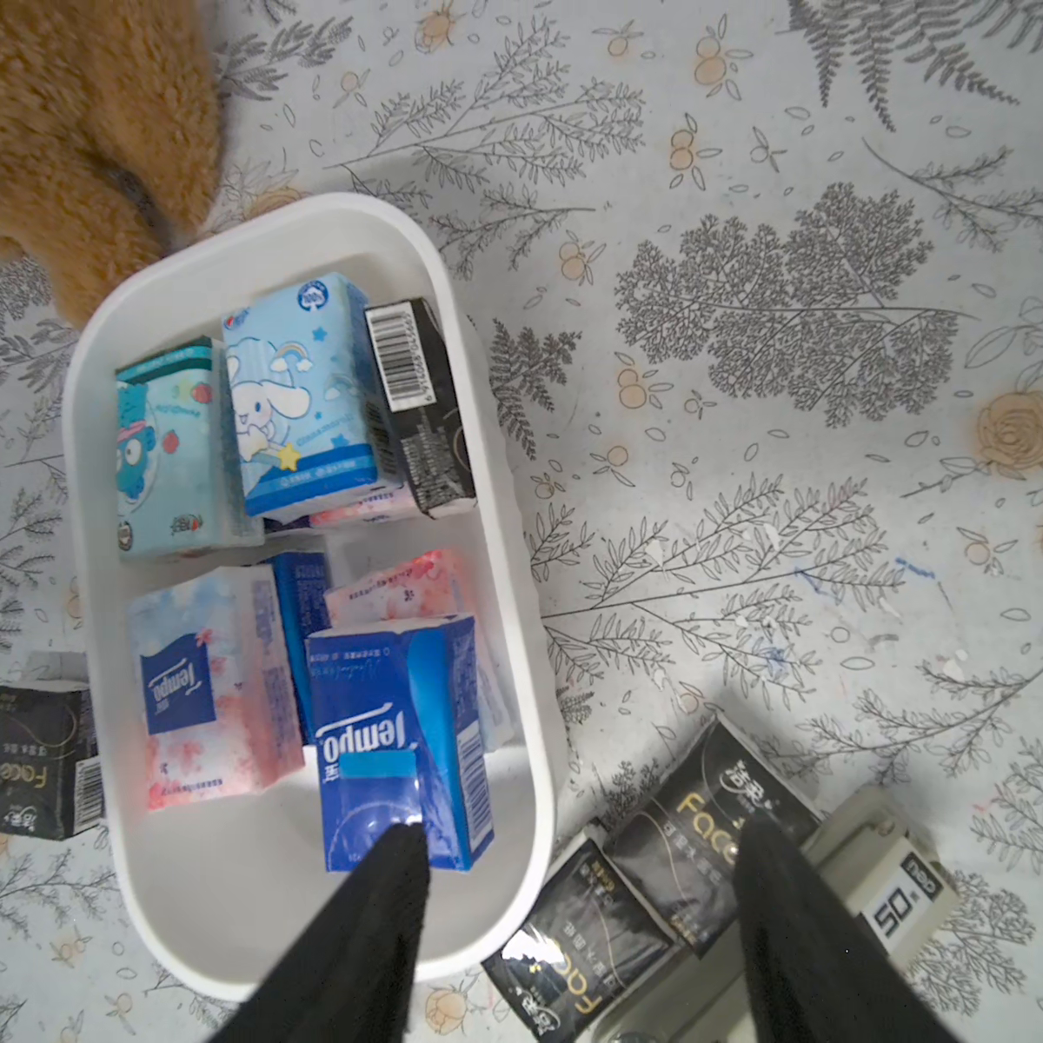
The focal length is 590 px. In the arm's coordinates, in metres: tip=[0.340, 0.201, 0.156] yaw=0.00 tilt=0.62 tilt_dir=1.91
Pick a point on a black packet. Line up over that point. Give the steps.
Black packet: at (673, 849)
Spot straight below the gripper: (665, 705)
Offset right in the picture ≈ 0.004 m
Offset up in the picture ≈ -0.043 m
Picture right, in the arm's axes = (cos(yaw), sin(yaw)) = (cos(0.00), sin(0.00)) = (1.000, 0.000)
Picture up, in the arm's axes = (-sin(yaw), cos(yaw)) = (0.000, 1.000)
Move = offset right × picture right + offset up × picture up = 0.004 × (1.000, 0.000) + (-0.043) × (0.000, 1.000) = (0.004, -0.043) m
New position = tip + move = (0.340, 0.201) + (0.004, -0.043) = (0.344, 0.158) m
Length of the move = √(0.004² + (-0.043)²) = 0.043 m
Already lined up (within 0.02 m)? 0.043 ≥ 0.02, so no
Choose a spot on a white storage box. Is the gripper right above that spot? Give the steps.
White storage box: at (227, 885)
Spot straight below the gripper: (665, 705)
Offset right in the picture ≈ -0.162 m
Offset up in the picture ≈ -0.064 m
Picture right, in the arm's axes = (cos(yaw), sin(yaw)) = (cos(0.00), sin(0.00)) = (1.000, 0.000)
Picture up, in the arm's axes = (-sin(yaw), cos(yaw)) = (0.000, 1.000)
Move = offset right × picture right + offset up × picture up = -0.162 × (1.000, 0.000) + (-0.064) × (0.000, 1.000) = (-0.162, -0.064) m
New position = tip + move = (0.340, 0.201) + (-0.162, -0.064) = (0.178, 0.137) m
Length of the move = √((-0.162)² + (-0.064)²) = 0.174 m
Lined up (within 0.02 m)? 0.174 ≥ 0.02, so no
